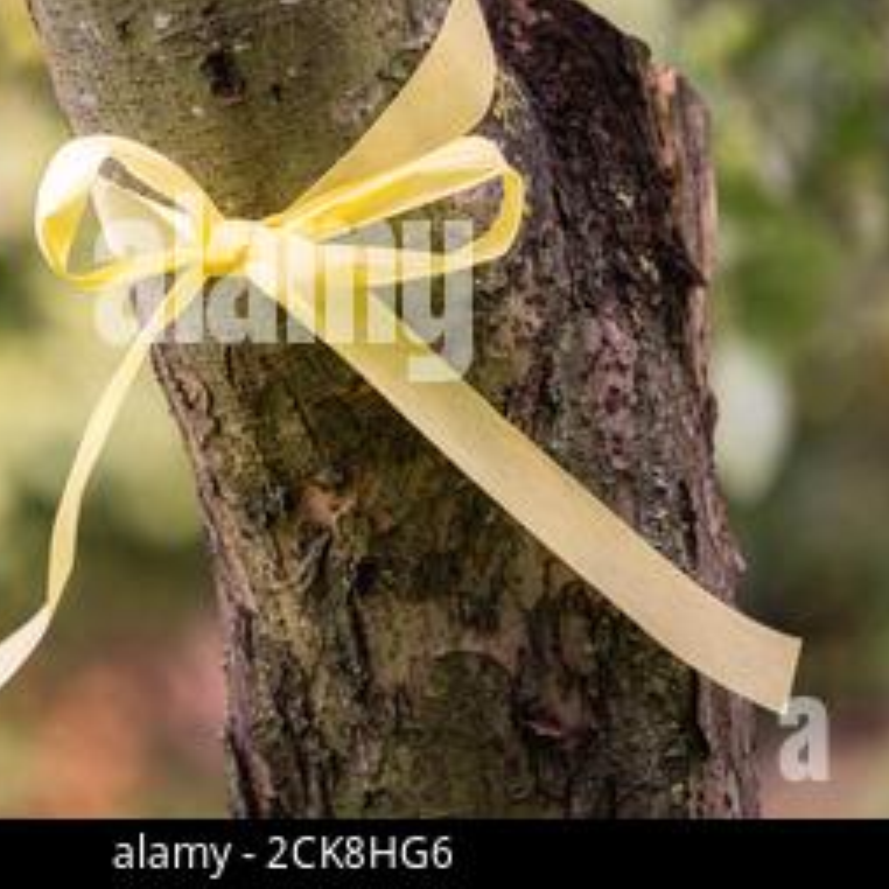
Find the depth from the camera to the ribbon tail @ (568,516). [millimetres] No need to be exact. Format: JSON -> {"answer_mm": 925}
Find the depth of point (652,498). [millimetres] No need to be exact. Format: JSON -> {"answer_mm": 970}
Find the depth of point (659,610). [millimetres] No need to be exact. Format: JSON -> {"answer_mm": 939}
